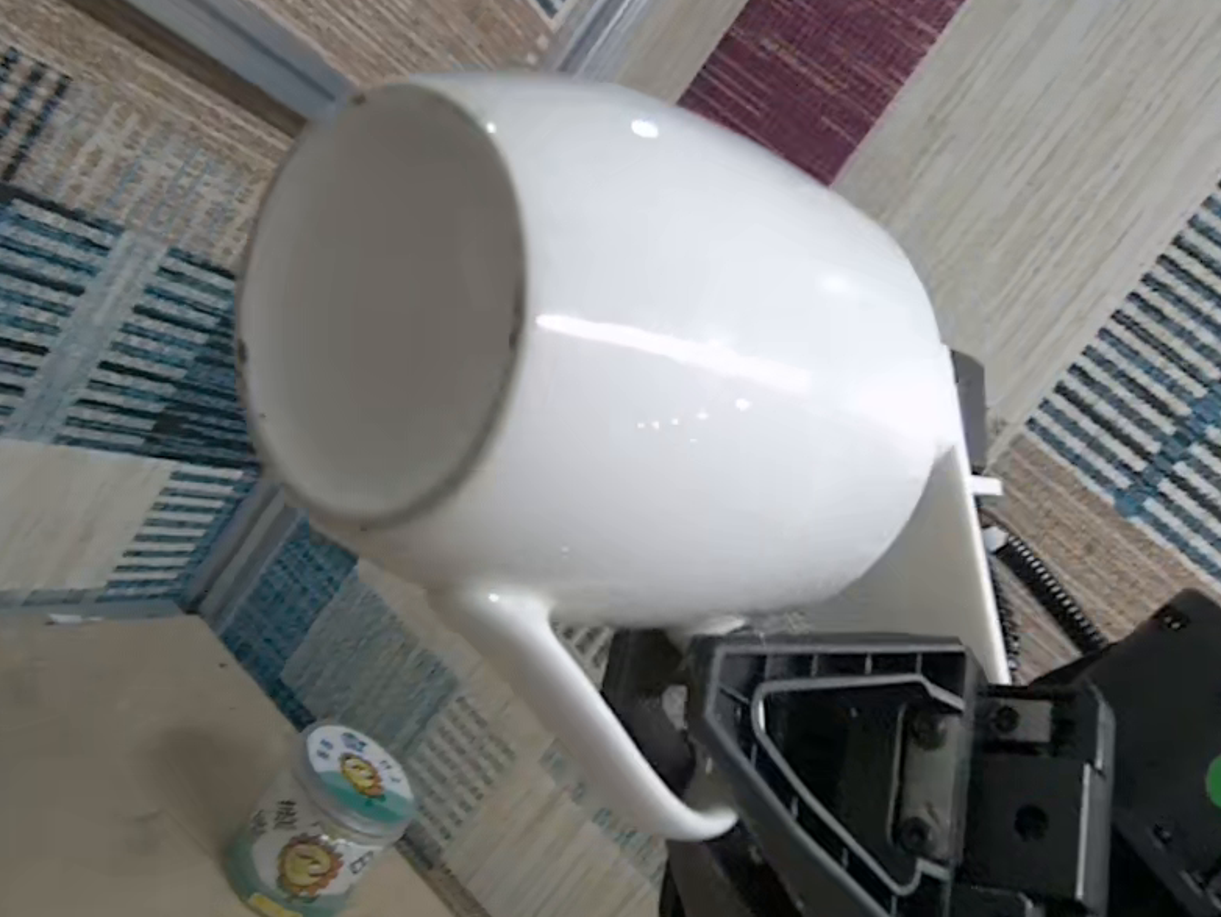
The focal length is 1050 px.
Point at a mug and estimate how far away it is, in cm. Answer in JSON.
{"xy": [600, 385], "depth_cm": 12.8}
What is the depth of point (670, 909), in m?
0.265
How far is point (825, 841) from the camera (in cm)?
20.0
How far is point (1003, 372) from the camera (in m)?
0.697
